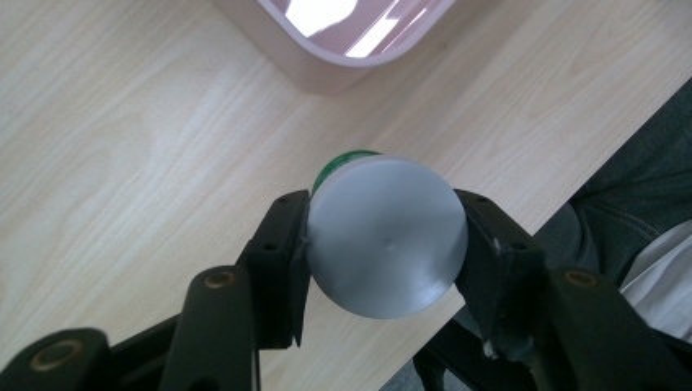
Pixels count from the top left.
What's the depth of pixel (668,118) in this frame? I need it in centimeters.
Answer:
34.7 cm
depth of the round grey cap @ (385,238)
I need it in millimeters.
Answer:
89 mm
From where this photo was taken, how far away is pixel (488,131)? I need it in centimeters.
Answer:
24.7 cm
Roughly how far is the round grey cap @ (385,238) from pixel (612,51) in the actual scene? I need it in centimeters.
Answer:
26.8 cm
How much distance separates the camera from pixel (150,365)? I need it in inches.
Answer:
2.5 in
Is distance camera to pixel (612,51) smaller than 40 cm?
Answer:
Yep
